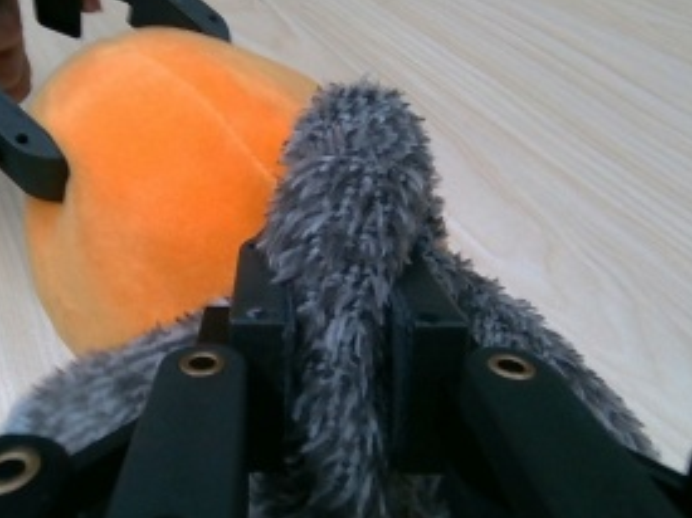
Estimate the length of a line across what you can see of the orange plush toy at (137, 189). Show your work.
True size ~ 8.5 cm
Opposite edges: (77, 349), (196, 37)
Apparent size = sqrt((196 - 77)**2 + (349 - 37)**2) = 334 px
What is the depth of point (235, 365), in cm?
6.8
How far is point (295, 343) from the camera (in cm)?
7.8
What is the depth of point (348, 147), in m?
0.09
